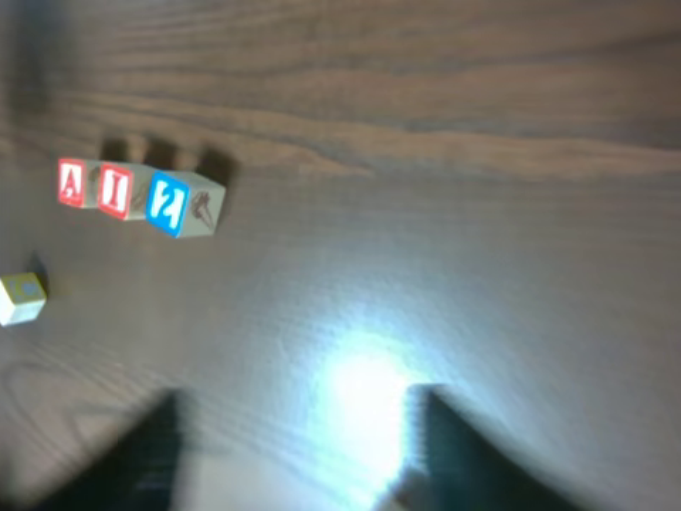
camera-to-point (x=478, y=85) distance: 19.7 centimetres
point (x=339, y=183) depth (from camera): 23.1 centimetres
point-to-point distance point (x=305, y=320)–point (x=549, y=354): 11.7 centimetres
